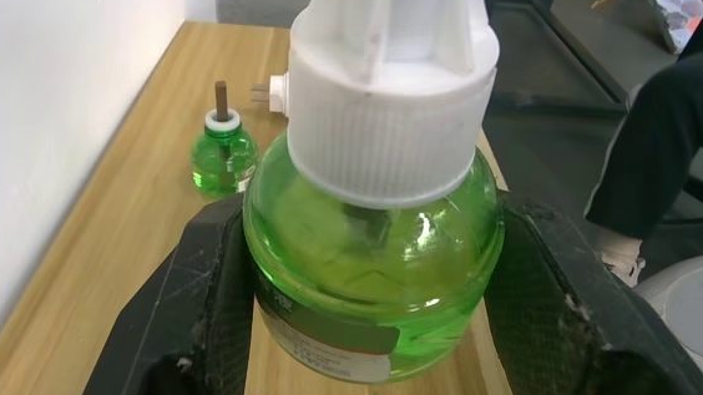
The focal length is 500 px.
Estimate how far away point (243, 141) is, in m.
0.32
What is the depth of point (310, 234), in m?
0.07
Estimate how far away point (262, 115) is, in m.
0.40
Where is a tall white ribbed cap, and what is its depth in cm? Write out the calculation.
Position in the image: (394, 45)
Edges: (292, 36), (495, 36)
Apparent size = 495 - 292 = 203 px
Physical size: about 2.4 cm
Distance = focal length * physical size / apparent size = 500 * 2.4 / 203 = 5.9 cm
